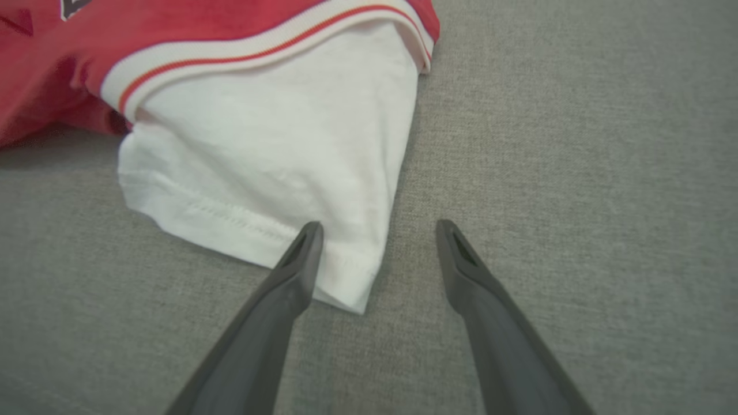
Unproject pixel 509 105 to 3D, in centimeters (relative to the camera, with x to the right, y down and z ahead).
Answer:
(6.7, -4.8, 13.3)

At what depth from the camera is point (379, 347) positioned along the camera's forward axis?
0.096 m

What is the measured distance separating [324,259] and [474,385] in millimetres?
63

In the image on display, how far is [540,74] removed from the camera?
0.467ft

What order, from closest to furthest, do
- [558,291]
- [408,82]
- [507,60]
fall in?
[558,291]
[408,82]
[507,60]

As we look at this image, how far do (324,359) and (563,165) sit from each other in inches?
4.71

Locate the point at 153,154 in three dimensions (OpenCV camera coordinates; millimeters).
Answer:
(-75, -19, 97)

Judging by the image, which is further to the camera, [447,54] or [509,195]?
[447,54]

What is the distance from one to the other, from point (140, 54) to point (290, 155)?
0.210 feet

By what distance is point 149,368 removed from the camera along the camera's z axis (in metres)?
0.103

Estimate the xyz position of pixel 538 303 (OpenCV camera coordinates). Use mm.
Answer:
(57, 33, 95)

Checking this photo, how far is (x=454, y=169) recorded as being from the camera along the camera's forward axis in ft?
0.393

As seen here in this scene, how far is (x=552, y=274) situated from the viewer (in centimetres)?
9.7

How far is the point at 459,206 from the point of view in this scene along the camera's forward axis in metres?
0.112

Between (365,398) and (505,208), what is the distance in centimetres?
8.4

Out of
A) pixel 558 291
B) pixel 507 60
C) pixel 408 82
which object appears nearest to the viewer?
pixel 558 291

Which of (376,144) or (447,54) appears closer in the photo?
(376,144)

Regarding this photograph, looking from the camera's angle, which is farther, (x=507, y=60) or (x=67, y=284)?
(x=507, y=60)

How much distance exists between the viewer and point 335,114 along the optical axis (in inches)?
4.21

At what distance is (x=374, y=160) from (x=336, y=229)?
28 millimetres

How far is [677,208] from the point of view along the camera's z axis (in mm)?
101

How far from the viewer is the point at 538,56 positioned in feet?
0.493

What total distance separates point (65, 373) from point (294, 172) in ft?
0.407
